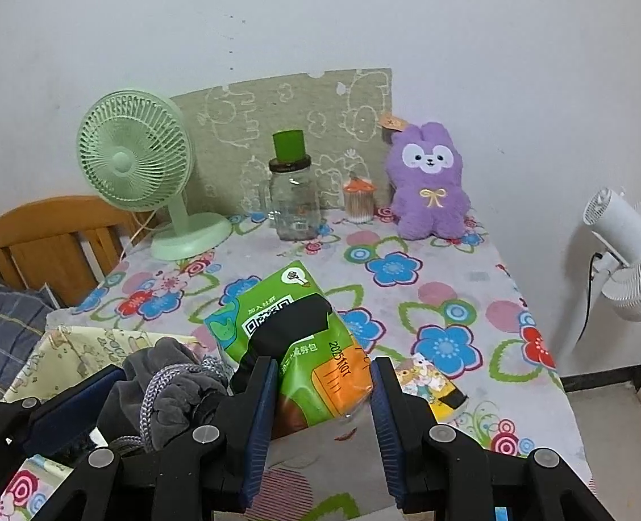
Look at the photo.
How far is the spot at [353, 270] to the spot at [487, 473]?
1: 32.0 centimeters 2: 46.2 centimeters
2: 46.2 centimeters
From the camera's point of view, is the spot at [453, 463] more than 3 centimeters away?
1: No 2: Yes
2: Yes
Estimate depth: the spot at [525, 54].
1: 85.7 centimeters 2: 51.0 centimeters 3: 144.0 centimeters
2: 51.0 centimeters
Give me the range from the camera to the spot at [487, 473].
1: 3.0 centimeters 2: 5.9 centimeters 3: 11.6 centimeters
2: 5.9 centimeters
The spot at [48, 353] and the spot at [396, 457]: which one is nearer to the camera?
1: the spot at [396, 457] 2: the spot at [48, 353]
1: the spot at [396, 457]
